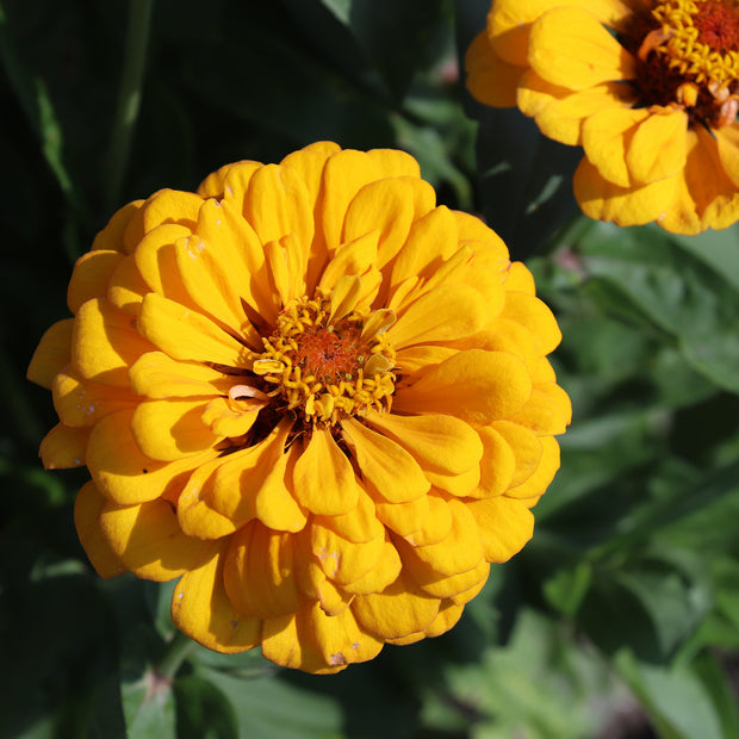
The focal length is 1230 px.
Q1. Distance of the yellow petal seen at (x=470, y=387) from camera < 0.14 m?
A1. No

Q2. What's farther from the viewpoint: the green stem seen at (x=174, y=656) or pixel (x=343, y=511)?
A2. green stem seen at (x=174, y=656)

Q3. Distance of the flower center seen at (x=328, y=360) from the lens? Measure in m. Just the number.
A3. 0.20

Q4. How far does pixel (x=29, y=548) lie from the point of view of this shot? Measure in m. Just the number.
A4. 0.25

Q5. What's the distance from my viewpoint to pixel (x=372, y=358)? Measure in m. Just the number.
A5. 0.20

